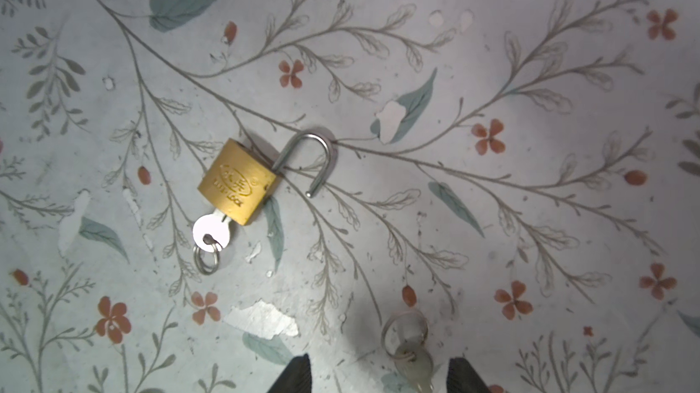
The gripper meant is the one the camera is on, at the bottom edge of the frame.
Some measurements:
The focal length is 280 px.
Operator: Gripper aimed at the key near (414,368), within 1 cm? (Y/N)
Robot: N
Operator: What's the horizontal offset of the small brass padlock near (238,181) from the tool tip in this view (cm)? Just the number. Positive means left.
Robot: 5.5
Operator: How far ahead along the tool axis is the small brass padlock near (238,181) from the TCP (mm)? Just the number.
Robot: 45
